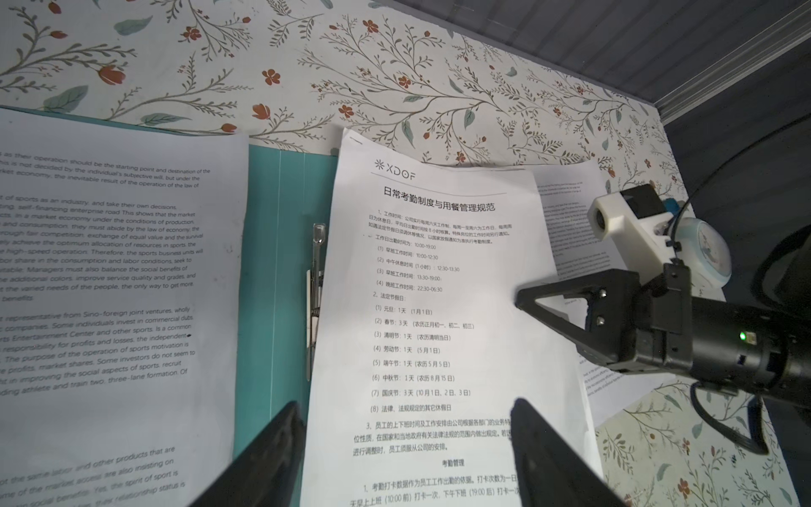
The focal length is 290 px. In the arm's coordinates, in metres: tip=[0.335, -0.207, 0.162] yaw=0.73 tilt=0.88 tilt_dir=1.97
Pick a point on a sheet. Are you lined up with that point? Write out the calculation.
Sheet: at (122, 206)
Going straight down, the gripper lands at: (335, 388)
Offset right in the image ≈ -0.159 m
Offset up in the image ≈ 0.116 m
Image right, in the arm's axes = (cos(yaw), sin(yaw)) = (cos(0.73), sin(0.73)) = (0.745, 0.667)
Image up, in the arm's axes = (-sin(yaw), cos(yaw)) = (-0.667, 0.745)
Move = offset right · image right + offset up · image up = -0.159 · (0.745, 0.667) + 0.116 · (-0.667, 0.745) = (-0.196, -0.020) m
Target = tip + move = (0.335, -0.207) + (-0.196, -0.020) = (0.139, -0.227) m
Distance to move = √((-0.196)² + (-0.020)²) = 0.197 m
Lined up (within 0.02 m)? 0.197 ≥ 0.02, so no
